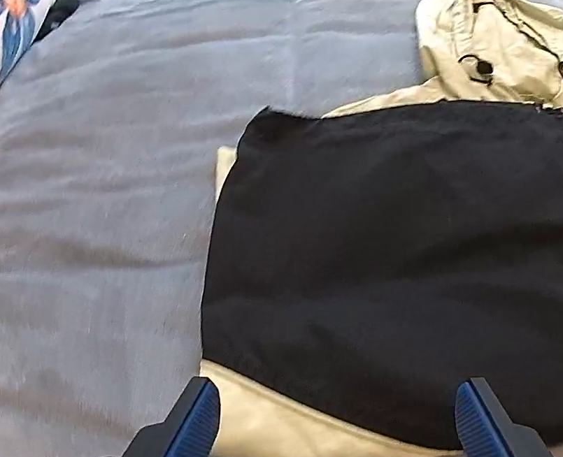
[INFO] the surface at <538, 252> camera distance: 254 mm
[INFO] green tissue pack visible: no
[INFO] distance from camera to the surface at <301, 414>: 209 mm
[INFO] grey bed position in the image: <54, 291>
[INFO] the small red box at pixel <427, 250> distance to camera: not in view
